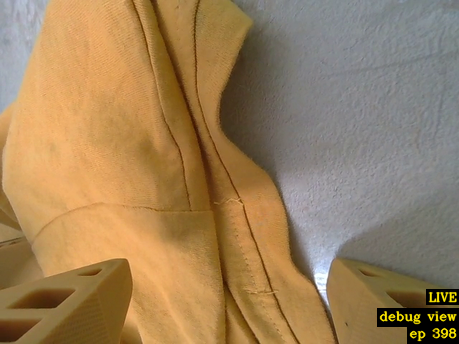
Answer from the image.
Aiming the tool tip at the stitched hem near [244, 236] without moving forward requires 0.5 cm to the right and 0.4 cm up.
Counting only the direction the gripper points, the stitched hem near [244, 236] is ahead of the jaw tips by 1.3 cm.
